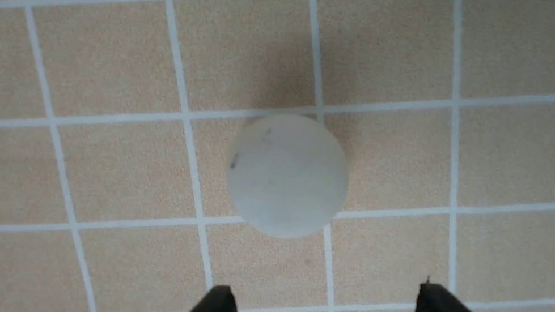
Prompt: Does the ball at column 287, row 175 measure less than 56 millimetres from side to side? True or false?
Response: True

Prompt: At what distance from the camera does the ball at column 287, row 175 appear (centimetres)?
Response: Depth: 15.6 centimetres.

